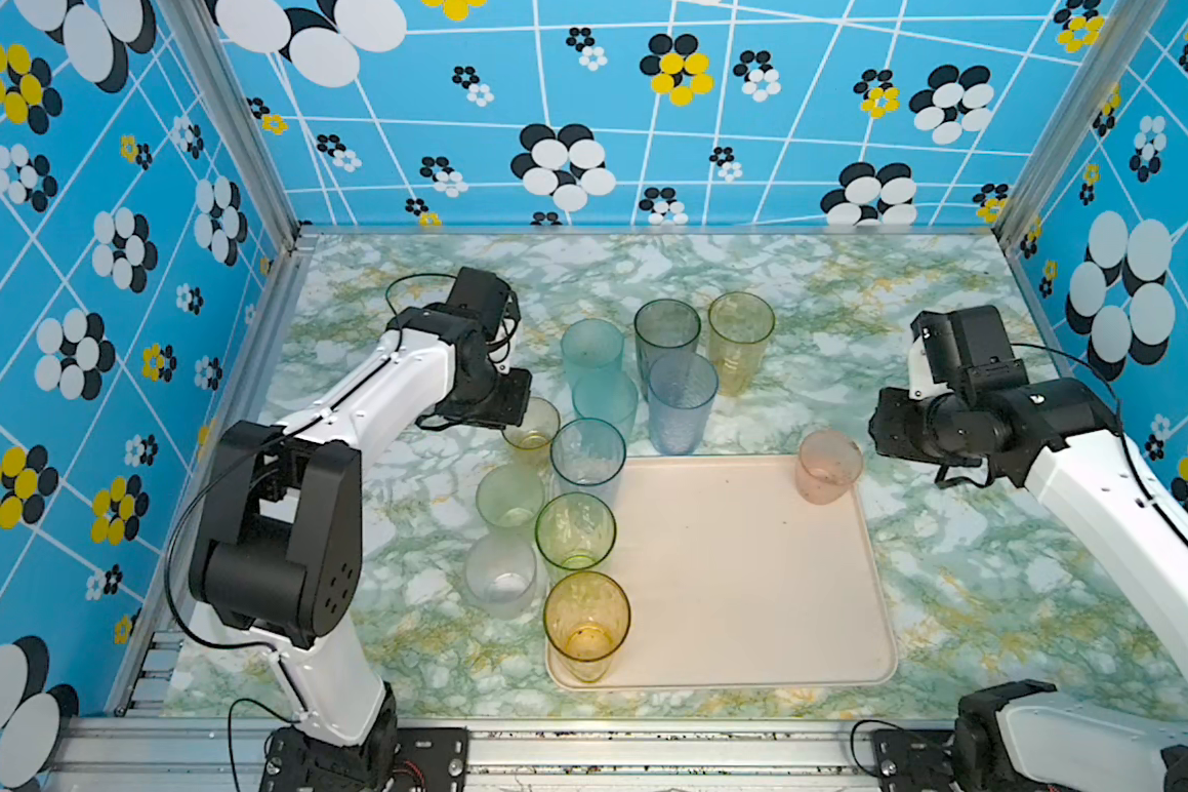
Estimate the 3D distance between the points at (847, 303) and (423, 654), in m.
0.749
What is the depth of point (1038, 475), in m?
0.539
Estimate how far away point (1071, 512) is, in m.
0.521
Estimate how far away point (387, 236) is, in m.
1.227
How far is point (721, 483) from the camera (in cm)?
95.3
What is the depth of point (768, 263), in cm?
119.3
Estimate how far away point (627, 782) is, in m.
0.752
